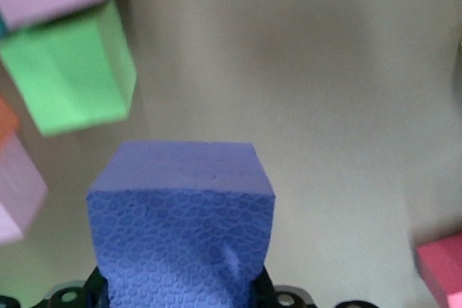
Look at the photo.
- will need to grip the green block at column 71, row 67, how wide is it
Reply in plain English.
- Side to side, the width of the green block at column 71, row 67 is about 7.6 centimeters.
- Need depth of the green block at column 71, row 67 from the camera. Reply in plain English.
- The z-distance from the camera to the green block at column 71, row 67 is 22.0 centimeters.
